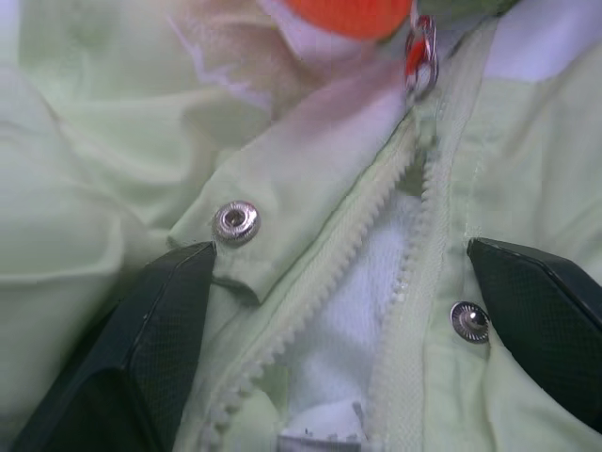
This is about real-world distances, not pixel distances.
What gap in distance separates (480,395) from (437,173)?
62 mm

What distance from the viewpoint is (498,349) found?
89 millimetres

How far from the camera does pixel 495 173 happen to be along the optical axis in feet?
0.367

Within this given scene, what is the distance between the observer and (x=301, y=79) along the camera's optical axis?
11.6 centimetres

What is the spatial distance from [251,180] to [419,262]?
0.175 feet

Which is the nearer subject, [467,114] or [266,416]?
[266,416]

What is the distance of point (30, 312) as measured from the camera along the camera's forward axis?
6.2 cm

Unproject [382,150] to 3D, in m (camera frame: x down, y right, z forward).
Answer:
(-0.024, 0.025, 0.116)

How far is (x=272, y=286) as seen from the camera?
0.318 feet

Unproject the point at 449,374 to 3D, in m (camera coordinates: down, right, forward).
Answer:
(0.034, 0.034, 0.086)

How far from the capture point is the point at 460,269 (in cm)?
10.3

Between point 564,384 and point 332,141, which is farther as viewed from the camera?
point 332,141

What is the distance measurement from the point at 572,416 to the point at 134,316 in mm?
82

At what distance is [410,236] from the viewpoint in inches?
4.25

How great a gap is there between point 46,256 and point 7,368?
1.9cm

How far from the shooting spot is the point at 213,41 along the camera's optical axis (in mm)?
115

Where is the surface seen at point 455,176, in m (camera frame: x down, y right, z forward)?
(-0.015, 0.047, 0.112)

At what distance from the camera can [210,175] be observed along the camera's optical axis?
0.369 ft

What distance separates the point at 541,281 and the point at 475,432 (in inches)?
1.35

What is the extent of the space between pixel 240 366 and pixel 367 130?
0.253 feet
